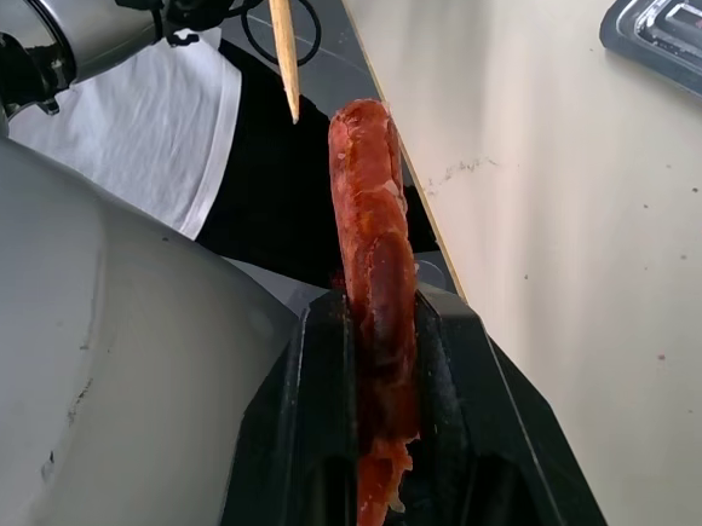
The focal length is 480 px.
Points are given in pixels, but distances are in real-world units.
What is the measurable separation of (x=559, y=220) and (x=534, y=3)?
117 millimetres

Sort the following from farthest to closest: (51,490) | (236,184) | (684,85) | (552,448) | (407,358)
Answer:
(236,184)
(684,85)
(51,490)
(407,358)
(552,448)

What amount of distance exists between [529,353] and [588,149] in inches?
3.49

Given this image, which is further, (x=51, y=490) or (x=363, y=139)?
(x=51, y=490)

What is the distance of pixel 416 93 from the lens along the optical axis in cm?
26.8

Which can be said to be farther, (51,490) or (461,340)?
(51,490)

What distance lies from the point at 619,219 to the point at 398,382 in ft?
0.47

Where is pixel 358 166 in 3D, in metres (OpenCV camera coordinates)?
(0.002, -0.020, 0.097)

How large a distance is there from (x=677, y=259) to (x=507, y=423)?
145 millimetres

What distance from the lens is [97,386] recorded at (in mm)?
160

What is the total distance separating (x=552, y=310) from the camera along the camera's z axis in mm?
190

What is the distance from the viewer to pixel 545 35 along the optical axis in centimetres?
22.4

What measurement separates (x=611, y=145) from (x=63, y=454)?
0.739 feet

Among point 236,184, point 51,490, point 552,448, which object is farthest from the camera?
point 236,184

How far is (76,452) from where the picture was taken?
0.15m

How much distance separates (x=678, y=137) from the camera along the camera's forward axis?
17.7 centimetres

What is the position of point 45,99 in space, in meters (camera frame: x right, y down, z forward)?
(-0.178, -0.095, 0.278)

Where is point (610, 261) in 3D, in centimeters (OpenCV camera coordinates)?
(10.0, 0.0, 18.1)

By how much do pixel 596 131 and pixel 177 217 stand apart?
46.7 cm

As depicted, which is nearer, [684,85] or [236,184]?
[684,85]

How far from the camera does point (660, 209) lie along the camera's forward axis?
175 mm

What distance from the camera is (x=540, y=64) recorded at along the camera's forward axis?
0.726 feet

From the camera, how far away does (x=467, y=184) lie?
0.23 m
